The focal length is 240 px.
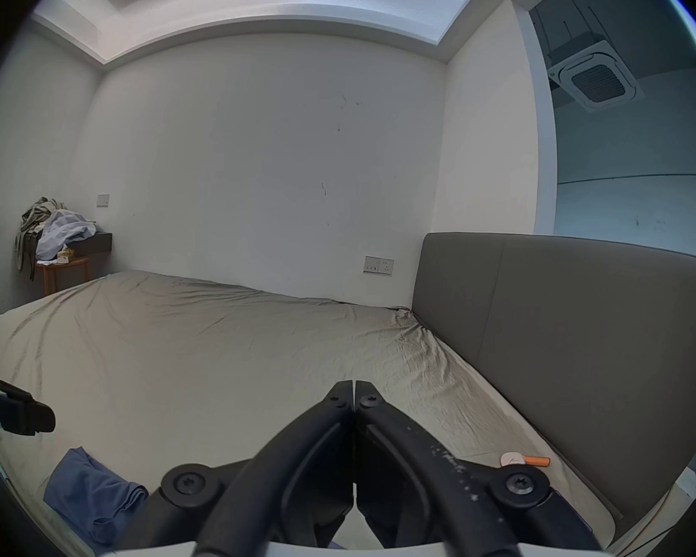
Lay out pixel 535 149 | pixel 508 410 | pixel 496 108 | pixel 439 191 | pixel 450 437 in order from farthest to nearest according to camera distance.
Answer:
pixel 439 191 → pixel 496 108 → pixel 535 149 → pixel 508 410 → pixel 450 437

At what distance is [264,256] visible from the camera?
1.374 m

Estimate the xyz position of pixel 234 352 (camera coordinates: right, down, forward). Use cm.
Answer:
(-35.8, 23.1, 68.0)

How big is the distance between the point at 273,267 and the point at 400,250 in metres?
0.776

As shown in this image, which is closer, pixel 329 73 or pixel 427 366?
pixel 427 366

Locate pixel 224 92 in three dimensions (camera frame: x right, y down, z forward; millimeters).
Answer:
(-848, -1241, 1151)

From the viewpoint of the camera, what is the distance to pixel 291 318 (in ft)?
3.476

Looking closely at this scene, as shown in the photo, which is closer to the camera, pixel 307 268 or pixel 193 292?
pixel 193 292

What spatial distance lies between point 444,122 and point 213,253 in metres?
1.722

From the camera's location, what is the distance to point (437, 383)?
67.3cm

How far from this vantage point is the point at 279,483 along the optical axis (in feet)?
0.147

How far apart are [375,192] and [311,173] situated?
0.394 m

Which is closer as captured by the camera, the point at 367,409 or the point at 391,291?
the point at 367,409

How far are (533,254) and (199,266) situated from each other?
5.508 feet

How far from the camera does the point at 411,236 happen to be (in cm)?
141.7

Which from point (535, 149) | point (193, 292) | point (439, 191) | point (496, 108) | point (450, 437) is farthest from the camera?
point (439, 191)

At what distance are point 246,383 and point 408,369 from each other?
1.666 ft

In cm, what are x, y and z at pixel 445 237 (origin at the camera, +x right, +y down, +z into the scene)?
(47.8, -20.1, 109.5)

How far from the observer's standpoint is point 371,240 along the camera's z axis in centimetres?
140.8

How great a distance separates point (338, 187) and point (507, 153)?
0.921 metres

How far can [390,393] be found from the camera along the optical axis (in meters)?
0.609

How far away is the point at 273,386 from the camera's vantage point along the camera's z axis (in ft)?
1.845

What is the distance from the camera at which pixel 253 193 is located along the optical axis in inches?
51.28
